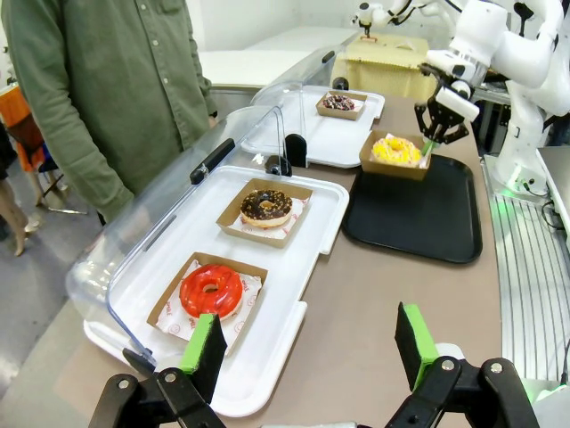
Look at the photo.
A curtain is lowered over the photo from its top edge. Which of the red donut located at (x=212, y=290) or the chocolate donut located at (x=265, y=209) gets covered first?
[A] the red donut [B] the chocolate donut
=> [B] the chocolate donut
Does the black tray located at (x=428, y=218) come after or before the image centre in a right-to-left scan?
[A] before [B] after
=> [A] before
